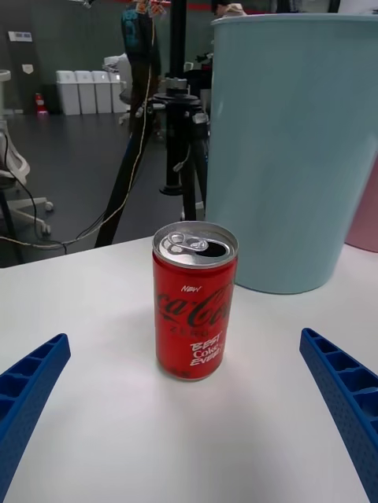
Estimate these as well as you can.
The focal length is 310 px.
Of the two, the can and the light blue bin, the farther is the light blue bin.
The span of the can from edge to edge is 48 mm.
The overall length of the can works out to 111 mm.
